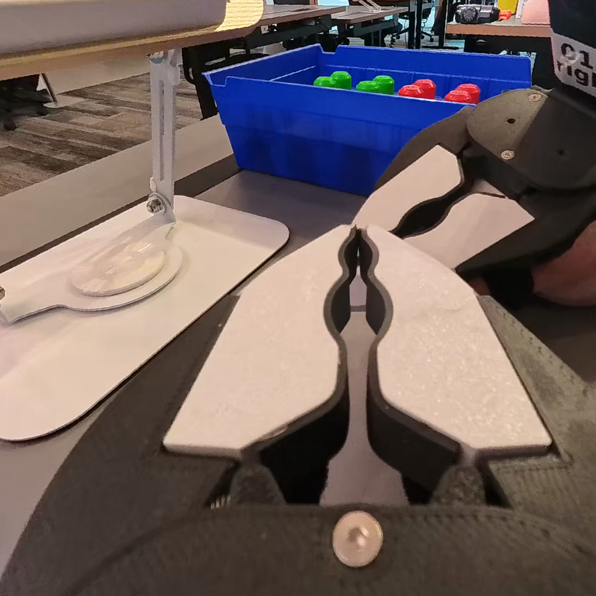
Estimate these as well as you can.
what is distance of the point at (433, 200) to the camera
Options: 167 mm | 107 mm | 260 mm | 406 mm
167 mm
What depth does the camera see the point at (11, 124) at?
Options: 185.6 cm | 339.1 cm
339.1 cm
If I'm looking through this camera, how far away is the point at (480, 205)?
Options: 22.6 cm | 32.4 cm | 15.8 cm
15.8 cm
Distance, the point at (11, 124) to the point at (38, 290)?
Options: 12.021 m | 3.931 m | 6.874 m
3.931 m
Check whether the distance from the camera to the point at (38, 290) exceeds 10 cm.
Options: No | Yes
Yes
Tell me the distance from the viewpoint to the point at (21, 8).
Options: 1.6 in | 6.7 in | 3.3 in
6.7 in
